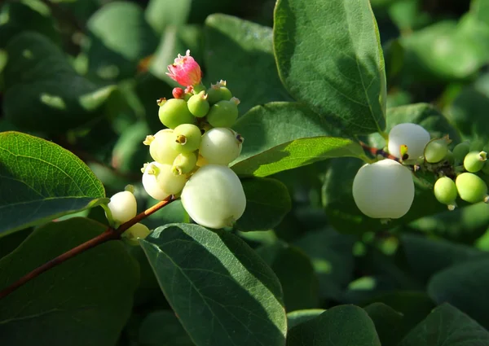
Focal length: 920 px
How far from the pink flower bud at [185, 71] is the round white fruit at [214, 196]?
2.5 cm

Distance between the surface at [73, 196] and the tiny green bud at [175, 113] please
2.5 cm

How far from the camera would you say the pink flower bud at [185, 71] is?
17.0 cm

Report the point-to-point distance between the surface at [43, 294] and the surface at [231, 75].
7.5 cm

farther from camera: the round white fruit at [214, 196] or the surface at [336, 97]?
The surface at [336, 97]

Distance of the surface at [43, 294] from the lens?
18.5 cm

